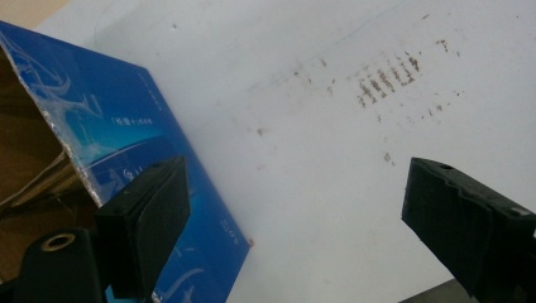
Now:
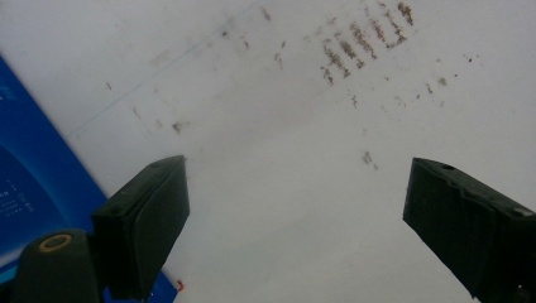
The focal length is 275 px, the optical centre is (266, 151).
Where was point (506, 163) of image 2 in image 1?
[486, 165]
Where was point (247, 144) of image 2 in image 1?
[306, 145]
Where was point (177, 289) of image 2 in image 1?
[250, 245]
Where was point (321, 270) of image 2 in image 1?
[353, 237]
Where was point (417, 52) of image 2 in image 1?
[422, 88]
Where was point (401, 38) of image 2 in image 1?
[411, 79]
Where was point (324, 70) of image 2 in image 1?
[359, 98]
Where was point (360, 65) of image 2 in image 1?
[384, 95]
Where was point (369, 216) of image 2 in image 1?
[388, 198]
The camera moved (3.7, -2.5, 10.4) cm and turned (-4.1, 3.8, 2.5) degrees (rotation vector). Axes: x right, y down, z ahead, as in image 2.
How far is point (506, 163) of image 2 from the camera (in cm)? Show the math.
Same point in image 1: (486, 165)
Lens distortion: small
With the camera's turn undone = (486, 165) rotated by (4.1, -3.8, -2.5) degrees = (458, 136)
Disparity in x = 458 − 506 = -48 px
Pixels from centre = 458 − 266 = 192 px
Depth = (focal length × move right − pixels from centre × move ahead) ÷ disparity = (275 × 3.7 − 192 × 10.4) ÷ (-48) = (1017.5 − 1996.8) ÷ (-48) = -979.3 ÷ (-48) = 20.4 cm
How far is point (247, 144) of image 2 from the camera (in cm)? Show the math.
Same point in image 1: (306, 145)
Lens distortion: small
With the camera's turn undone = (306, 145) rotated by (4.1, -3.8, -2.5) degrees = (287, 124)
Disparity in x = 287 − 247 = 40 px
Pixels from centre = 287 − 266 = 21 px
Depth = (focal length × move right − pixels from centre × move ahead) ÷ disparity = (275 × 3.7 − 21 × 10.4) ÷ 40 = (1017.5 − 218.4) ÷ 40 = 799.1 ÷ 40 = 20.0 cm
